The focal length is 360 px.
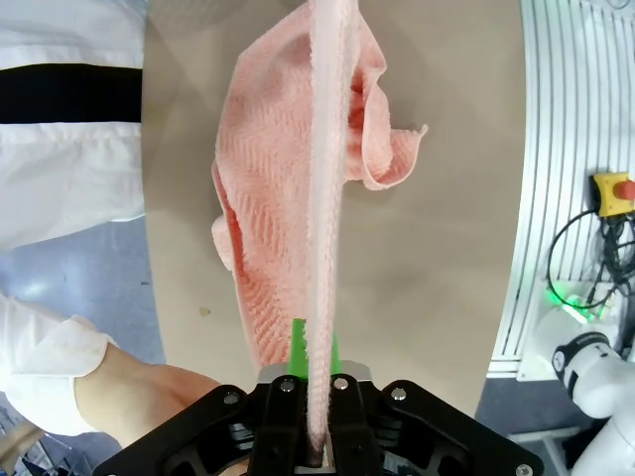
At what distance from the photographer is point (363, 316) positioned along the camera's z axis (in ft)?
1.82

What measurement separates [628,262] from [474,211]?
44.8 centimetres

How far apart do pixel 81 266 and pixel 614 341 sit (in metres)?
2.27

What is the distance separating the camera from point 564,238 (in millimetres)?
600

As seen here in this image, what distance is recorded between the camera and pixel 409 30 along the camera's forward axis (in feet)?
1.42

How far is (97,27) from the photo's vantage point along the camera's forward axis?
0.40m

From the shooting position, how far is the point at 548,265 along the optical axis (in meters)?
0.62

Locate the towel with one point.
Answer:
(322, 249)

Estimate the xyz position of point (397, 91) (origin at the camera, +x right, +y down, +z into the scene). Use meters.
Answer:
(0.112, -0.211, 0.461)

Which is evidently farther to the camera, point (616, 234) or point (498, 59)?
point (616, 234)

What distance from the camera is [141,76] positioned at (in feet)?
1.68

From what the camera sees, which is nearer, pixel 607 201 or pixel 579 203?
pixel 607 201

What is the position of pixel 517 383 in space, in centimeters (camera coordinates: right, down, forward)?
(101.9, 70.9, 153.3)

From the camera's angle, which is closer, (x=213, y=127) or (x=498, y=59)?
(x=498, y=59)

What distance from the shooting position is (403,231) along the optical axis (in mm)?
511

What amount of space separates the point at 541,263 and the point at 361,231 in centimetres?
39.8

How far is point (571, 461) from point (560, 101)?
193.2cm

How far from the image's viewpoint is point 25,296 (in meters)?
1.89
